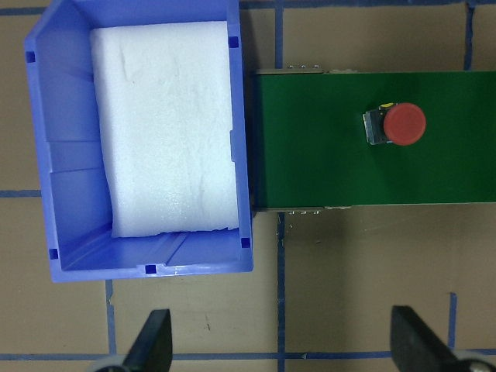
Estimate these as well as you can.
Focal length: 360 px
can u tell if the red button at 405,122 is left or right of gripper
Right, as far as I can tell.

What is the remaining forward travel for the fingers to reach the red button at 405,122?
Approx. 18.5 cm.

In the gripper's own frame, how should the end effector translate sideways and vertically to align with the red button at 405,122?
Move 13.0 cm to the right and 9.8 cm up.

